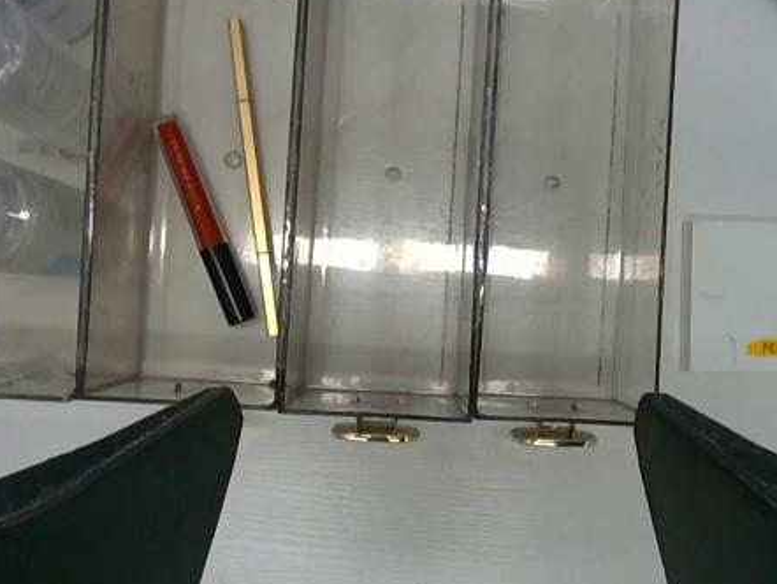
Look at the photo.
To back the gripper away from the black cap @ [217, 257] along the image's horizontal axis, should it move left or right?
right
Suppose the gripper extends 0.06 meters forward. Do the fingertips end up short of the point level with the black cap @ [217, 257]?
yes
